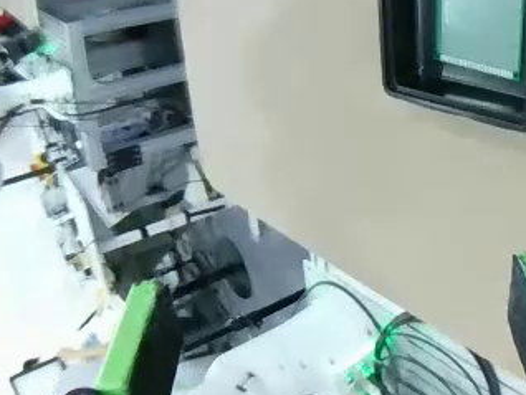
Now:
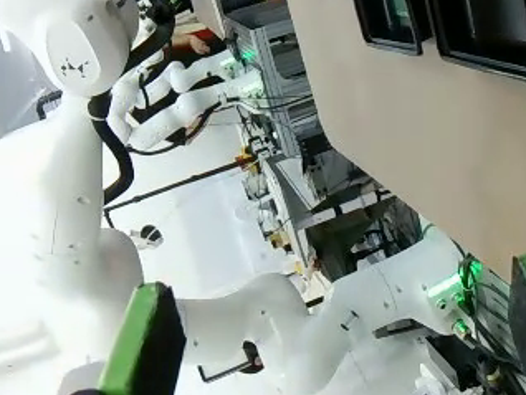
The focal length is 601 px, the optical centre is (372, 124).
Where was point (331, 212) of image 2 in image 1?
[137, 234]
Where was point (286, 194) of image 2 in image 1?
[89, 212]
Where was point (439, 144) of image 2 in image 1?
[471, 231]
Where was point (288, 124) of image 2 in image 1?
[96, 134]
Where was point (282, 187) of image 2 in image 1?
[85, 204]
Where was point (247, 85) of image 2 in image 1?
[53, 86]
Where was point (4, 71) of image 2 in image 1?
out of view
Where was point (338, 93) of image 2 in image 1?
[254, 133]
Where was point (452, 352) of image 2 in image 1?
out of view
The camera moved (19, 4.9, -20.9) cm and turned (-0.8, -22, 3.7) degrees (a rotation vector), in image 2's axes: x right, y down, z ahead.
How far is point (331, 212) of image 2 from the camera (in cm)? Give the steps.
In image 1: (137, 234)
Lens distortion: too large to triangulate
Estimated depth ≈ 290.0 cm
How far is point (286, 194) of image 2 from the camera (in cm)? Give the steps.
In image 1: (89, 212)
Lens distortion: too large to triangulate
Estimated depth ≈ 275.7 cm
